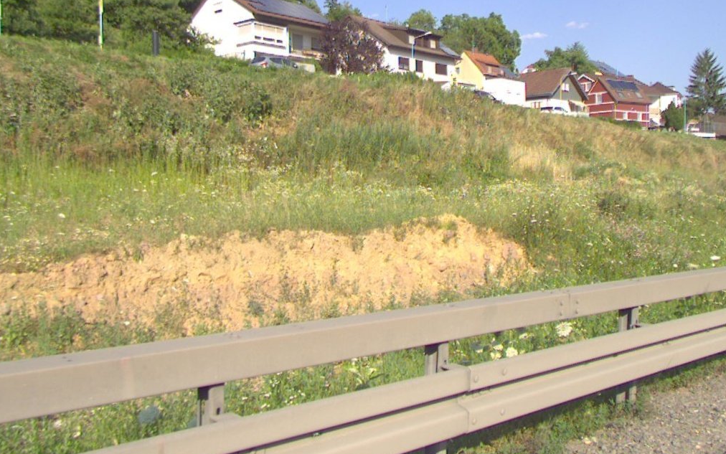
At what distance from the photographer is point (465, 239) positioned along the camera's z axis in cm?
1206

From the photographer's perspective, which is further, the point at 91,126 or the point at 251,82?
the point at 251,82

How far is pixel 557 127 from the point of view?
51591 millimetres

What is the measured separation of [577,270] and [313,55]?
51040mm

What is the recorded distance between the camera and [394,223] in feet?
39.5

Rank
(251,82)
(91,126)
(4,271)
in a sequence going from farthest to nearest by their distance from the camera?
(251,82), (91,126), (4,271)

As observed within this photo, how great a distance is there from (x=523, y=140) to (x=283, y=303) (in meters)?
33.0

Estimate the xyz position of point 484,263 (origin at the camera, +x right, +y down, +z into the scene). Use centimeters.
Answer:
(198, 57, 1167)

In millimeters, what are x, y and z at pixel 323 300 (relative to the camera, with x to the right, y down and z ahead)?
(-546, 967, 9841)

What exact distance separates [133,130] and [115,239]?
51.6ft

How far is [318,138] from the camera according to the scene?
2546 cm

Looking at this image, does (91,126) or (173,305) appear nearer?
(173,305)

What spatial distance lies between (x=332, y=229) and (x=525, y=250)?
3.38m

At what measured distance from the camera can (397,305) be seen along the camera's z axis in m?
9.36

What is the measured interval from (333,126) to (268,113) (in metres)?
2.75

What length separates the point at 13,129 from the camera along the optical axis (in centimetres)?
1976

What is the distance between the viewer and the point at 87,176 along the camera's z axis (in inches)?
742

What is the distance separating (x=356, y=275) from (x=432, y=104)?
2671 centimetres

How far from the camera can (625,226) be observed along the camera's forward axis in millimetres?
13784

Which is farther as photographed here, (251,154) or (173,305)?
(251,154)

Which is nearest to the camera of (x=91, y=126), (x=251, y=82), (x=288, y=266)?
(x=288, y=266)

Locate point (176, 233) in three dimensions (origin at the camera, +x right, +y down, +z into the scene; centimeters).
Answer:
(-259, 9, 982)

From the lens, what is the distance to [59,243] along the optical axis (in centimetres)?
880
